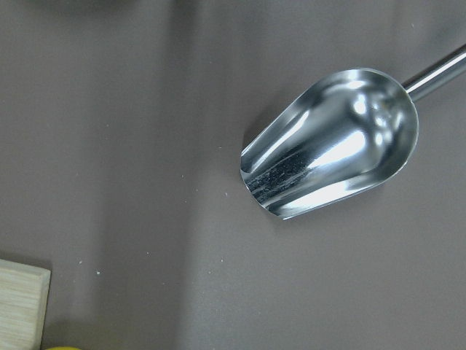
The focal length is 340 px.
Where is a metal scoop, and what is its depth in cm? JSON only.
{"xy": [331, 142], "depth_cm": 28.3}
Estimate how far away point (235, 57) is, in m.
0.300
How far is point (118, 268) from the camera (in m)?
0.317
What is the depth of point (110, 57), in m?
0.303
